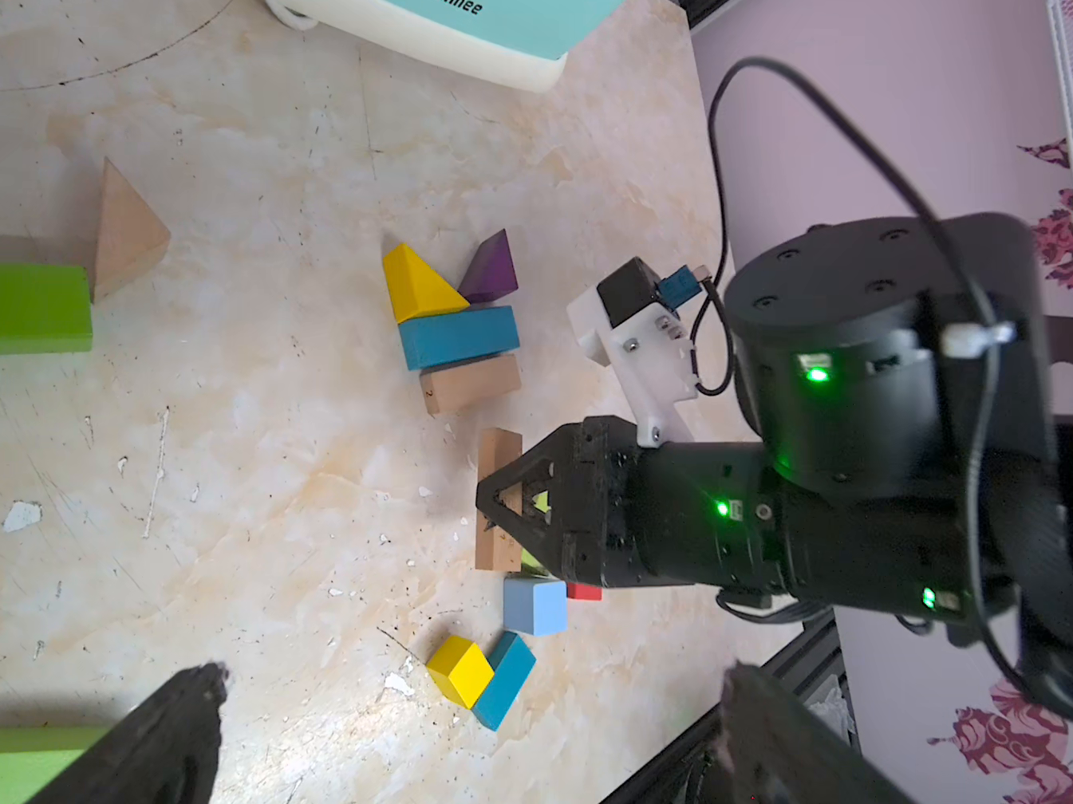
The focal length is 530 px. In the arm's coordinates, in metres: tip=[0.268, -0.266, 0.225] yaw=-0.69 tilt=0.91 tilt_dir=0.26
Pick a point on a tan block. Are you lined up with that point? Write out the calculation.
Tan block: pixel (470, 384)
Spot straight below the gripper: (207, 593)
Gap right in the picture ≈ 0.149 m
Gap up in the picture ≈ 0.116 m
Picture right, in the arm's axes = (cos(yaw), sin(yaw)) = (cos(-0.69), sin(-0.69)) = (0.771, -0.637)
Picture up, in the arm's axes = (-sin(yaw), cos(yaw)) = (0.637, 0.771)
Move = gap right × picture right + gap up × picture up = 0.149 × (0.771, -0.637) + 0.116 × (0.637, 0.771) = (0.189, -0.005) m
New position = tip + move = (0.268, -0.266) + (0.189, -0.005) = (0.457, -0.271) m
Distance to move = √(0.189² + (-0.005)²) = 0.189 m
Lined up (within 0.02 m)? 0.189 ≥ 0.02, so no
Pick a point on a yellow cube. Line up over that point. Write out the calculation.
Yellow cube: pixel (458, 666)
Spot straight below the gripper: (207, 593)
Gap right in the picture ≈ 0.134 m
Gap up in the picture ≈ -0.045 m
Picture right, in the arm's axes = (cos(yaw), sin(yaw)) = (cos(-0.69), sin(-0.69)) = (0.771, -0.637)
Picture up, in the arm's axes = (-sin(yaw), cos(yaw)) = (0.637, 0.771)
Move = gap right × picture right + gap up × picture up = 0.134 × (0.771, -0.637) + (-0.045) × (0.637, 0.771) = (0.075, -0.120) m
New position = tip + move = (0.268, -0.266) + (0.075, -0.120) = (0.343, -0.386) m
Distance to move = √(0.075² + (-0.120)²) = 0.142 m
Lined up before the move (within 0.02 m)? 0.142 ≥ 0.02, so no
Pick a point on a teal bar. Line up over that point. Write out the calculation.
Teal bar: pixel (458, 334)
Spot straight below the gripper: (207, 593)
Gap right in the picture ≈ 0.137 m
Gap up in the picture ≈ 0.147 m
Picture right, in the arm's axes = (cos(yaw), sin(yaw)) = (cos(-0.69), sin(-0.69)) = (0.771, -0.637)
Picture up, in the arm's axes = (-sin(yaw), cos(yaw)) = (0.637, 0.771)
Move = gap right × picture right + gap up × picture up = 0.137 × (0.771, -0.637) + 0.147 × (0.637, 0.771) = (0.199, 0.026) m
New position = tip + move = (0.268, -0.266) + (0.199, 0.026) = (0.467, -0.240) m
Distance to move = √(0.199² + 0.026²) = 0.201 m
Lined up before the move (within 0.02 m)? 0.201 ≥ 0.02, so no
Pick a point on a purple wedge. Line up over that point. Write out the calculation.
Purple wedge: pixel (489, 263)
Spot straight below the gripper: (207, 593)
Gap right in the picture ≈ 0.154 m
Gap up in the picture ≈ 0.195 m
Picture right, in the arm's axes = (cos(yaw), sin(yaw)) = (cos(-0.69), sin(-0.69)) = (0.771, -0.637)
Picture up, in the arm's axes = (-sin(yaw), cos(yaw)) = (0.637, 0.771)
Move = gap right × picture right + gap up × picture up = 0.154 × (0.771, -0.637) + 0.195 × (0.637, 0.771) = (0.243, 0.052) m
New position = tip + move = (0.268, -0.266) + (0.243, 0.052) = (0.511, -0.214) m
Distance to move = √(0.243² + 0.052²) = 0.249 m
Lined up before the move (within 0.02 m)? 0.249 ≥ 0.02, so no
